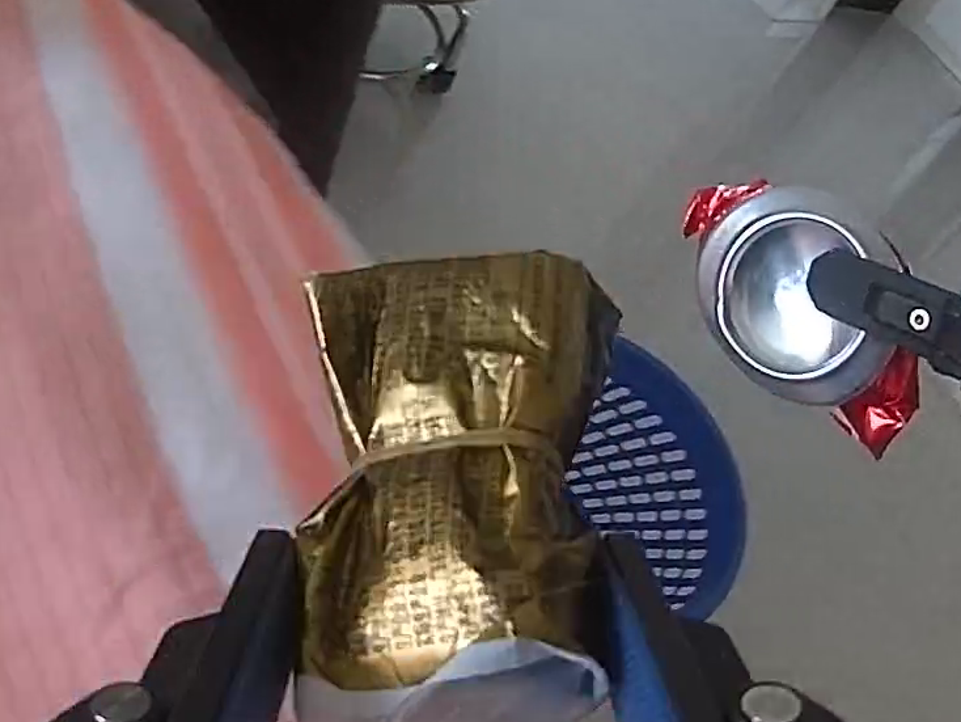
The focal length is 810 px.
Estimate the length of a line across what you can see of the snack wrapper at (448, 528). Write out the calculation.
Real size: about 4.0 cm
Edge pixels: (302, 524), (589, 532)
Size in pixels = sqrt((589 - 302)^2 + (532 - 524)^2) = 287 px
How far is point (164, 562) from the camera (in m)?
0.19
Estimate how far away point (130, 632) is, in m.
0.17
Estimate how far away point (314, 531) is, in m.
0.11
